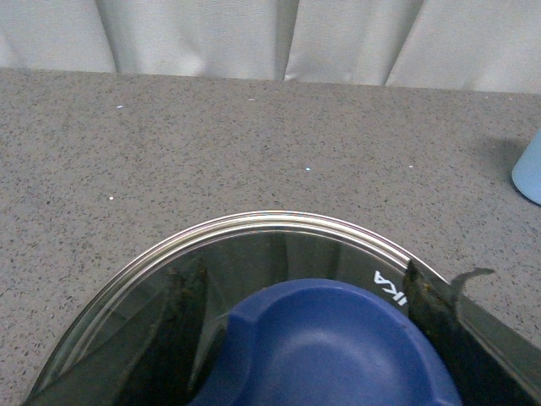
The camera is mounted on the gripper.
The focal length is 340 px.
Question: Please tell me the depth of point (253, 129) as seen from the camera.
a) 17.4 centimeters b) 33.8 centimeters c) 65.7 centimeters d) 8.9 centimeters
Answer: b

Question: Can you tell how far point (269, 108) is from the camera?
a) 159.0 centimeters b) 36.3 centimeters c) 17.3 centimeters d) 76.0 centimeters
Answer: b

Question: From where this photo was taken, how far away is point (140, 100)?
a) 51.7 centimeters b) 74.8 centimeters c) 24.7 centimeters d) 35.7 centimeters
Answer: d

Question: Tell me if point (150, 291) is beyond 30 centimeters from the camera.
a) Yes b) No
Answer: b

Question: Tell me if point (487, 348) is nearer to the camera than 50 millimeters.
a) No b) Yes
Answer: a

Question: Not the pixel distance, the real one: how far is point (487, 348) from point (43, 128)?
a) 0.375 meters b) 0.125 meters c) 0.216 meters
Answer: a

